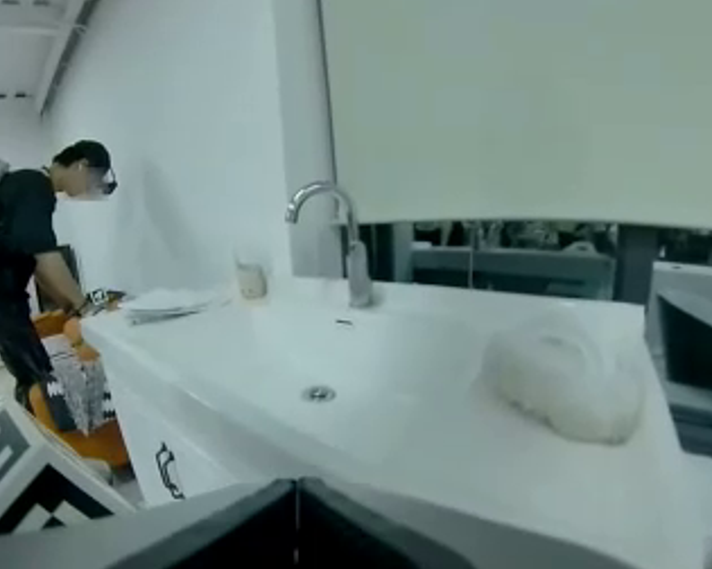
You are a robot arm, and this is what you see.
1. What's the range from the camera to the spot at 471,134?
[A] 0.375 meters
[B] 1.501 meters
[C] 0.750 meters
C
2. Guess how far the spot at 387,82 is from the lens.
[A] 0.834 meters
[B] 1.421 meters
A
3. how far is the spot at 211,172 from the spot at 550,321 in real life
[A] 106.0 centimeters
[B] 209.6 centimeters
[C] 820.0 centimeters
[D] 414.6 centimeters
A
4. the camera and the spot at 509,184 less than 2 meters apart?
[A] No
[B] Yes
B
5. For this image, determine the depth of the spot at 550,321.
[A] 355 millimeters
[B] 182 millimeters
A
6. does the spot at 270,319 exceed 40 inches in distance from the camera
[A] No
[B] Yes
A
